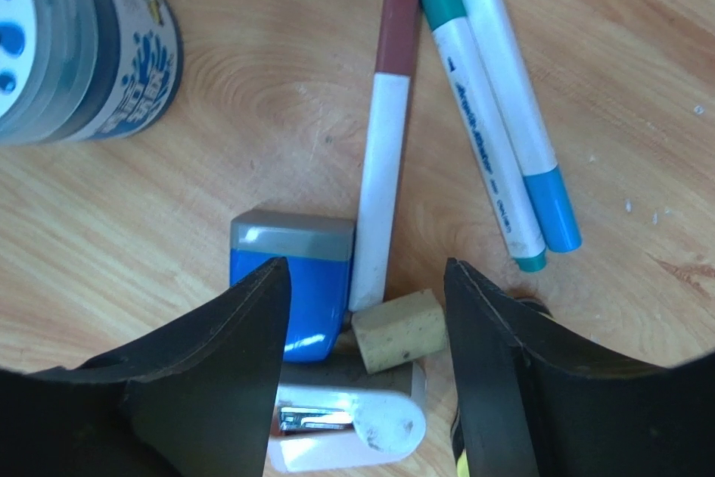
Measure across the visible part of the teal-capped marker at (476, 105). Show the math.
Actual size ≈ 1.2 cm
Edges: (460, 111), (494, 99)
Size in the image = √((494 − 460)² + (111 − 99)²) = 36 px
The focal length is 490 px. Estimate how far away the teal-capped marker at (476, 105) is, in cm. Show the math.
Depth = focal length × actual size / size in the image = 490 × 1.2 / 36 = 16.3 cm
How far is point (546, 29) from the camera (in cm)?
16.9
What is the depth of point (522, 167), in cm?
17.1
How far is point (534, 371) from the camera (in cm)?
6.8
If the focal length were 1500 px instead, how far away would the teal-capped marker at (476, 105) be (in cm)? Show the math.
Depth = focal length × actual size / size in the image = 1500 × 1.2 / 36 = 50.0 cm
